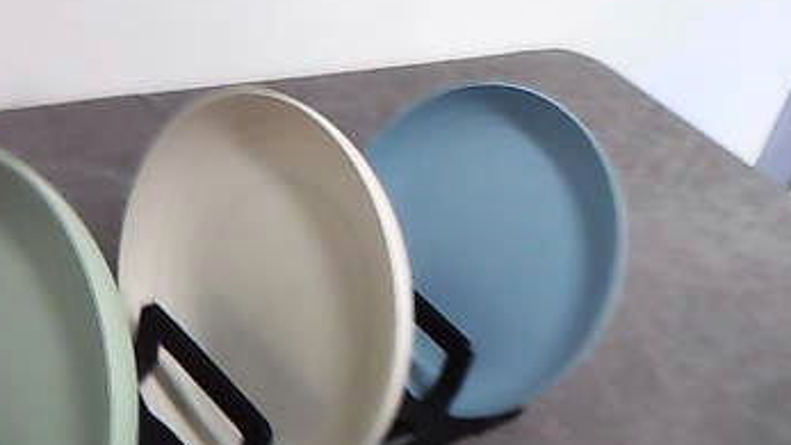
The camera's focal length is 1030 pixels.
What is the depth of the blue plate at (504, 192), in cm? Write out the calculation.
Actual span: about 18.7 cm
Edge pixels: (466, 87), (561, 376)
Span in pixels = sqrt((561 - 466)^2 + (376 - 87)^2) = 304 px
Depth = focal length * actual span / span in pixels = 1030 * 18.7 / 304 = 63.4 cm
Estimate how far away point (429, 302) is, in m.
0.624
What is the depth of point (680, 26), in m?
1.325
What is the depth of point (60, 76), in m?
0.769
